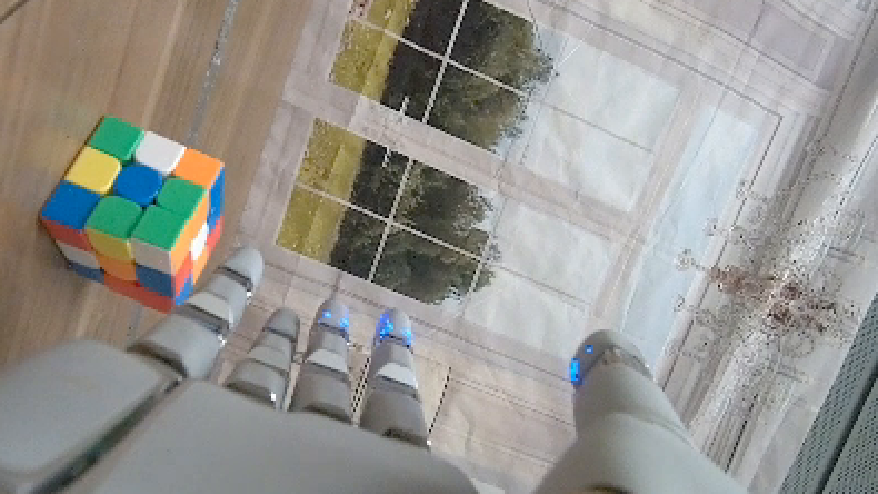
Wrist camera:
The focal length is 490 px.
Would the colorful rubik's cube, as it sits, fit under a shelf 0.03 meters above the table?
No.

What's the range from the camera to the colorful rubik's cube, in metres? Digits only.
0.214

